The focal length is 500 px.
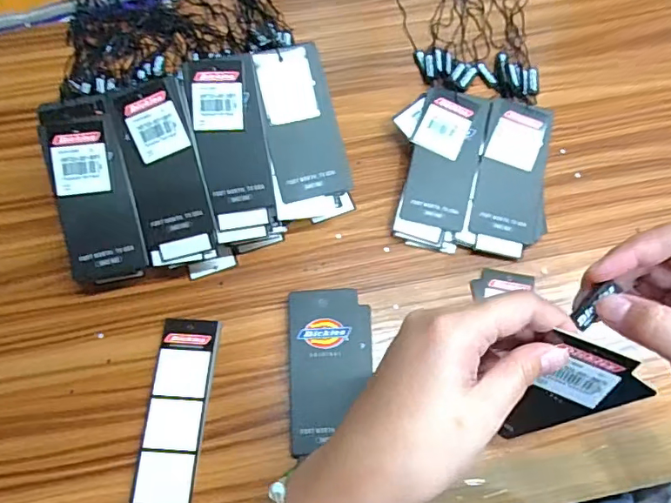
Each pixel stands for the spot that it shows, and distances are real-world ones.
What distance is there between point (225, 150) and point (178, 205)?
5.1 cm

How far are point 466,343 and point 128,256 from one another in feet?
0.80

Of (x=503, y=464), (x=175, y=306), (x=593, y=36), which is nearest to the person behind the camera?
(x=503, y=464)

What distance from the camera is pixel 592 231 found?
38.7 centimetres

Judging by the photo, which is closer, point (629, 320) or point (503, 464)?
point (629, 320)

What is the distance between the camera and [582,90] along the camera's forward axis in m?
0.44

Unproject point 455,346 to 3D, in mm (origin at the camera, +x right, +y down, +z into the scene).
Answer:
(51, 40, 209)

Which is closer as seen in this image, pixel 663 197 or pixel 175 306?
pixel 175 306

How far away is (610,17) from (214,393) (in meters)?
0.49

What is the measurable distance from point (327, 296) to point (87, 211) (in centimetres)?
17.5

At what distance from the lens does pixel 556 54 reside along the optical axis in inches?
17.83

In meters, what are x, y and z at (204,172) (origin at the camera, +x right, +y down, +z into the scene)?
(-0.092, -0.055, 0.348)

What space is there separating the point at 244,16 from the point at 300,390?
1.120ft

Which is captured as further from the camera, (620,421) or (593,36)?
(593,36)

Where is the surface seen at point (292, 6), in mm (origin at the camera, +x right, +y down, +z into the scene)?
(-40, -230, 466)

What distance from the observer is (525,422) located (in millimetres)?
296

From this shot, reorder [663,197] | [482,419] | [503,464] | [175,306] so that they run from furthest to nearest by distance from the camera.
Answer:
1. [663,197]
2. [175,306]
3. [503,464]
4. [482,419]

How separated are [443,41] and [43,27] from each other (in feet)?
1.19

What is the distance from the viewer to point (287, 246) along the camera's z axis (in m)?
0.38

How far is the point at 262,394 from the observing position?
0.34 meters

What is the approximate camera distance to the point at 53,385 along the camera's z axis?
1.140 ft

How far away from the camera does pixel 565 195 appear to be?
1.328 feet

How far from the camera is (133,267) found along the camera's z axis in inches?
13.79
